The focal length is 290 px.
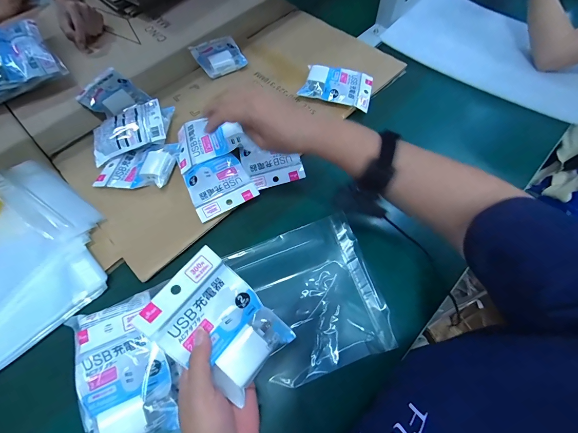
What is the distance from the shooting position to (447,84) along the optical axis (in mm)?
570

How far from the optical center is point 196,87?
1.902ft

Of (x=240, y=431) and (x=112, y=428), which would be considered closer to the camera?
(x=240, y=431)

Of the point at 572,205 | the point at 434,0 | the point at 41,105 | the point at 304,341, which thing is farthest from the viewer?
the point at 572,205

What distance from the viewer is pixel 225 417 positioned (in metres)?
0.25

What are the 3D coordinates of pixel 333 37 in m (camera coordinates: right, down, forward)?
(0.104, -0.418, 0.666)

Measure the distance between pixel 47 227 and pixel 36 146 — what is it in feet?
0.75

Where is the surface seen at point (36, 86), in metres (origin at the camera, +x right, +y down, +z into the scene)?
(-0.497, -0.256, 0.561)

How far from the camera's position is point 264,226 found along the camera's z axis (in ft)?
1.51

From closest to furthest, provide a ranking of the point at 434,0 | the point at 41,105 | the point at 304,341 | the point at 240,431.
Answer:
the point at 240,431
the point at 304,341
the point at 41,105
the point at 434,0

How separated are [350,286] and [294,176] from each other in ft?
0.62

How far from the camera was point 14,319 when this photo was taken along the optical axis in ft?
1.22

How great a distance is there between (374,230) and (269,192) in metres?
0.17

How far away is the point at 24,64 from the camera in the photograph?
1.748 ft

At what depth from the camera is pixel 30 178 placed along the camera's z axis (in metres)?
0.45

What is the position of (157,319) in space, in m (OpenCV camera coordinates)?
(-0.125, 0.098, 0.270)

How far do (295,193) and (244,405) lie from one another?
0.29 metres

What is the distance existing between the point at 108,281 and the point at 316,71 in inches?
19.71

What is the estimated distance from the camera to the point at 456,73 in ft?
1.87

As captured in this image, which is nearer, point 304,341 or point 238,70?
point 304,341

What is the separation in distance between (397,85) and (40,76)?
71.4cm

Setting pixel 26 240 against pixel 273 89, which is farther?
pixel 273 89

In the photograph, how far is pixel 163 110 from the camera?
508mm
